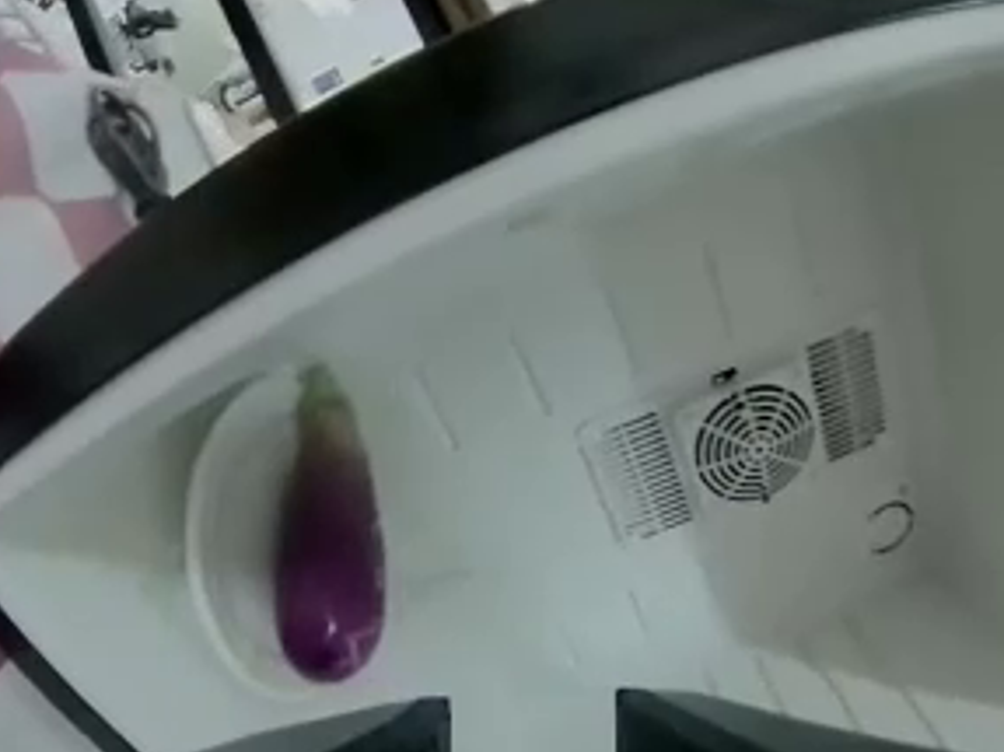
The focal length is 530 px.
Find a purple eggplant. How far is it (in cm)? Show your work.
Location: (334, 526)
Opposite edges: (278, 524), (379, 524)
Size in pixels = 379 − 278 = 101 px
Physical size ≈ 4.6 cm
Depth = focal length × physical size ÷ size in pixels = 530 × 4.6 ÷ 101 = 24.1 cm
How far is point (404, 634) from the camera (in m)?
0.332
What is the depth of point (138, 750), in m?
0.143
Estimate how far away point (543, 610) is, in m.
0.398
